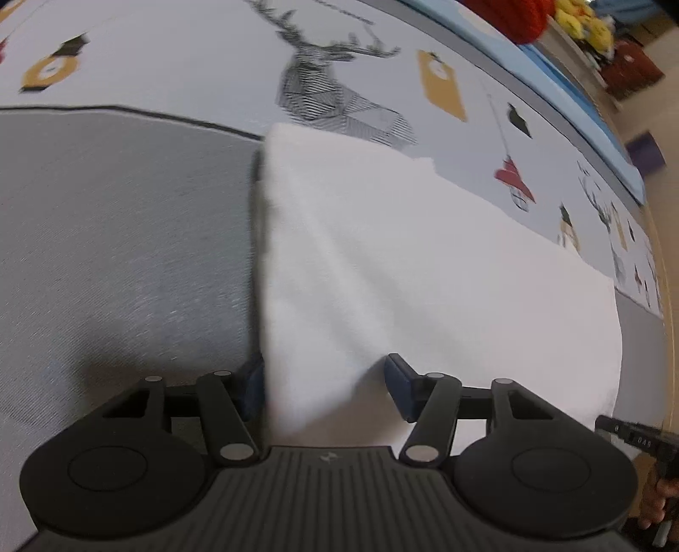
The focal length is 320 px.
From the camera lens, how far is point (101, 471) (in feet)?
0.143

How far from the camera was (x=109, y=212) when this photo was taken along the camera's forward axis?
0.144 metres

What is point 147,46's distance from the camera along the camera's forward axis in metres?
0.173

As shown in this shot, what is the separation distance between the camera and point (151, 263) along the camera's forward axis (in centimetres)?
15.0

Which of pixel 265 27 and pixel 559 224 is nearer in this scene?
pixel 265 27

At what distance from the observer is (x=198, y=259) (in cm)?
16.1

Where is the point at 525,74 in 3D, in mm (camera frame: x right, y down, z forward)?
(415, -451, 472)

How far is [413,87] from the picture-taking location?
0.282 meters

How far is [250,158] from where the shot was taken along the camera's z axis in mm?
187

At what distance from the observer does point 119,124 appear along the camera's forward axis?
0.508 feet

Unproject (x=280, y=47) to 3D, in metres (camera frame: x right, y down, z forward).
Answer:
(-0.046, -0.213, 0.224)

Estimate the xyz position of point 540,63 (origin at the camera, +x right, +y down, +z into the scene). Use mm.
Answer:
(645, -682, 632)

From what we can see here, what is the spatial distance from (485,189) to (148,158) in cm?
29.4

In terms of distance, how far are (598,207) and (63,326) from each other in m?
0.790

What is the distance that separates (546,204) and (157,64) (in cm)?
45.6

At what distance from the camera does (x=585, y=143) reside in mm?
562

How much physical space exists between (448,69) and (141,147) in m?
0.384

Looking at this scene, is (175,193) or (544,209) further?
(544,209)

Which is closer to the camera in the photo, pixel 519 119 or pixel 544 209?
pixel 544 209

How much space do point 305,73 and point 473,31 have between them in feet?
1.523

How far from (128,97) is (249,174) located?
11.6cm

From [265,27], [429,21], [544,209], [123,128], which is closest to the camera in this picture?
[123,128]

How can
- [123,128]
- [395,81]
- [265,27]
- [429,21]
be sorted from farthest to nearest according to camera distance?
1. [429,21]
2. [395,81]
3. [265,27]
4. [123,128]
